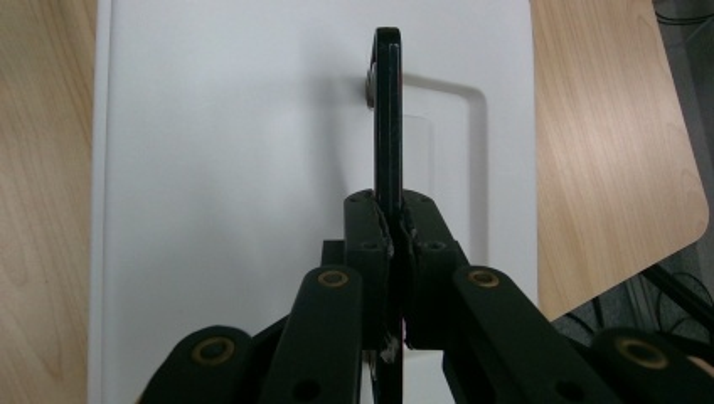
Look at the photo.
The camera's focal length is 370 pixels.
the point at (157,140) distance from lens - 0.17 m
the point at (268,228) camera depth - 0.19 m
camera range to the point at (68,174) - 0.18 m
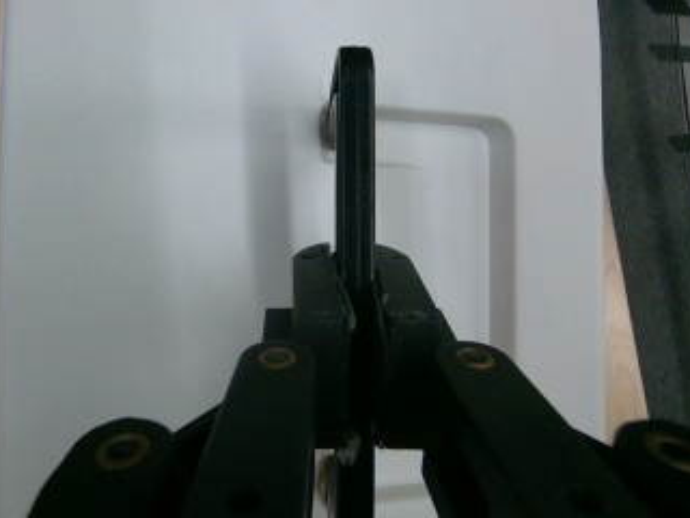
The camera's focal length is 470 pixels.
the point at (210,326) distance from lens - 0.17 m
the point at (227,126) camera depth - 0.17 m
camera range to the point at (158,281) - 0.17 m
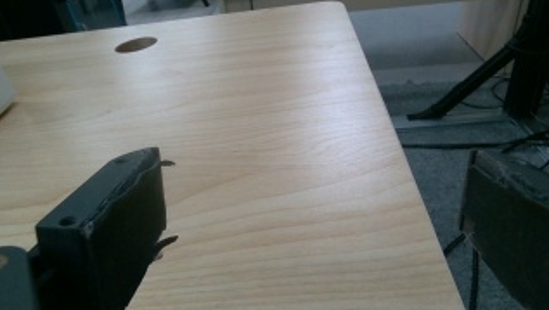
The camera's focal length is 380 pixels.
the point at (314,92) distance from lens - 0.29 m
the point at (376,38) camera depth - 2.06 m
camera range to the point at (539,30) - 1.05 m
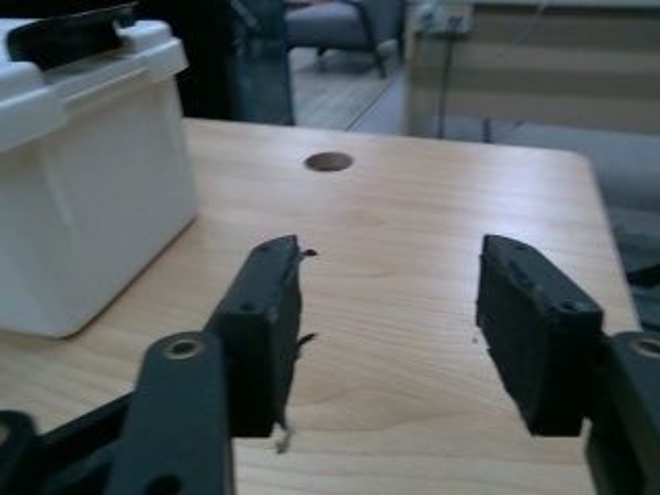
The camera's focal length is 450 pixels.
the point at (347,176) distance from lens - 0.43 m
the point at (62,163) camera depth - 0.23 m
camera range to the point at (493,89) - 1.41 m
